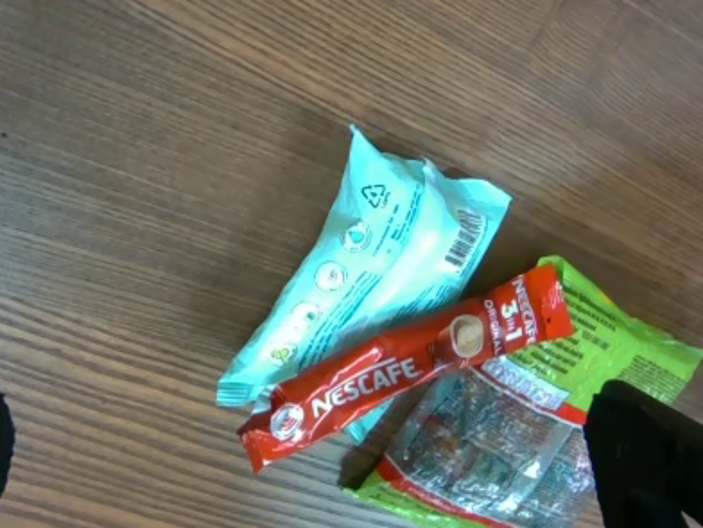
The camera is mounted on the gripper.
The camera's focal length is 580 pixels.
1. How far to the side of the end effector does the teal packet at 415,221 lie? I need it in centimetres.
4.5 cm right
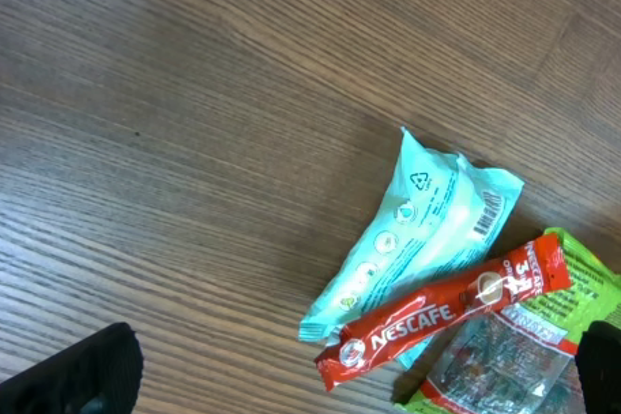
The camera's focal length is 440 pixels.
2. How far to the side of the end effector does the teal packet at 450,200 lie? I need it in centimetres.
4.6 cm right
